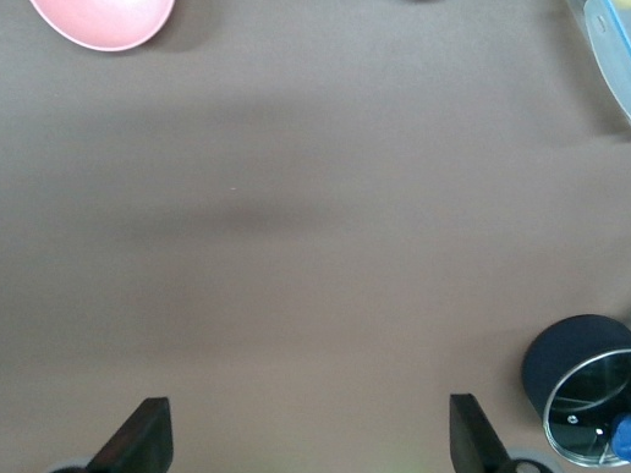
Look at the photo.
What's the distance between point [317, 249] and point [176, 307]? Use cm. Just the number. 19.0
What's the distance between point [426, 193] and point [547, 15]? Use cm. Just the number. 22.2
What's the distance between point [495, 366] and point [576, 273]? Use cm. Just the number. 16.0
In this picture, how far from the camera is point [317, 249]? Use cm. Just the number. 56.4
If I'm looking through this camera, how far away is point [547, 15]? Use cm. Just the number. 46.7
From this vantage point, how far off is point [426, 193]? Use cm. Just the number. 53.7
